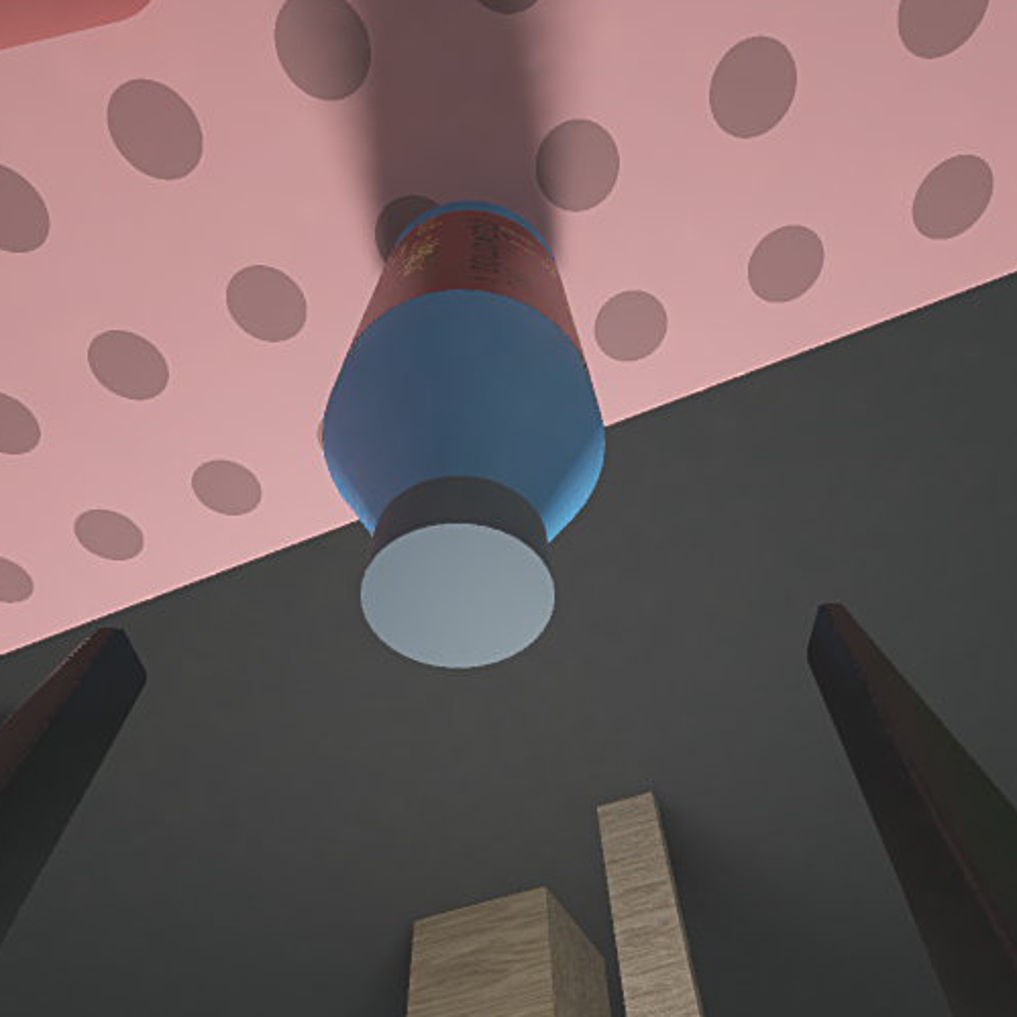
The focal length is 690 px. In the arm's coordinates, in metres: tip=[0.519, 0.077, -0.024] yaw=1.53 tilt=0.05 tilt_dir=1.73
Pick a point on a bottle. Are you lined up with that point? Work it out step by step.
Bottle: at (463, 429)
Where the gripper would land: (474, 545)
Gap right in the image ≈ -0.001 m
Gap up in the image ≈ 0.007 m
Image right, in the arm's axes = (cos(yaw), sin(yaw)) = (cos(1.53), sin(1.53)) = (0.041, 0.999)
Image up, in the arm's axes = (-sin(yaw), cos(yaw)) = (-0.999, 0.041)
Move = gap right · image right + gap up · image up = -0.001 · (0.041, 0.999) + 0.007 · (-0.999, 0.041) = (-0.007, -0.001) m
New position = tip + move = (0.519, 0.077) + (-0.007, -0.001) = (0.512, 0.076) m
Length of the move = √((-0.007)² + (-0.001)²) = 0.007 m
Lined up (within 0.02 m)? 0.007 < 0.02, so yes
